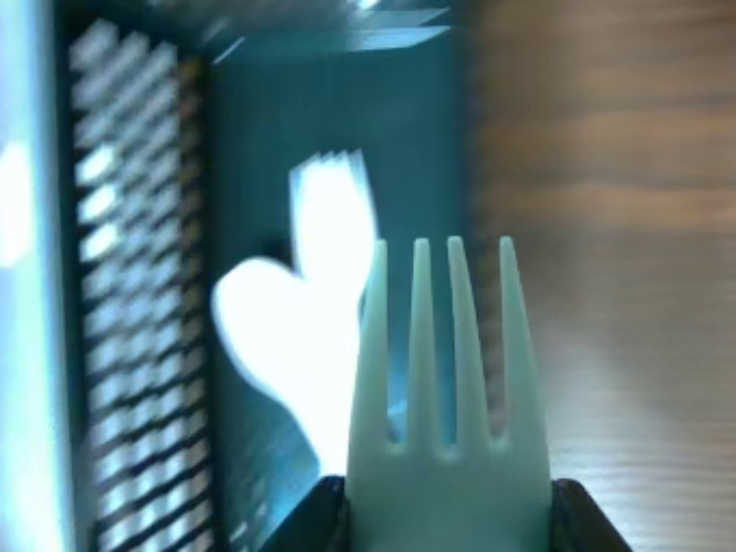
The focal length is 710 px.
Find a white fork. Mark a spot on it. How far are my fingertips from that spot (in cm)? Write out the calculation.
Where the fingertips would meet: at (442, 534), depth ≈ 9.5 cm
White fork: at (447, 503), depth ≈ 8.8 cm
Forward = object depth - fingertip depth = 8.8 - 9.5 = -0.7 cm
Right of the fingertips ≈ 0.1 cm
Down from the fingertips ≈ -0.7 cm
Total distance = √(forward² + right² + down²) = √((-0.7)² + 0.1² + (-0.7)²) = 1.0 cm
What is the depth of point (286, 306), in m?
0.271
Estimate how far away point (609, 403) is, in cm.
26.8
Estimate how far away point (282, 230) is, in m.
0.278
